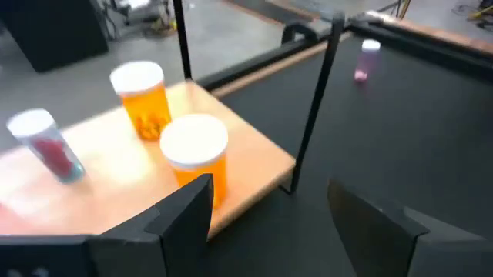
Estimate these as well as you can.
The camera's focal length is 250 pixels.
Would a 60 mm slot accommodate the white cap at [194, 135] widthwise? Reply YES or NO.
YES

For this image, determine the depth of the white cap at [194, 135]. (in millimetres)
It's about 173 mm away.

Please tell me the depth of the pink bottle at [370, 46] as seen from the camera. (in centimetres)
Close to 38.9 cm.

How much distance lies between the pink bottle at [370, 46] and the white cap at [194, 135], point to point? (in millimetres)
It's about 347 mm.

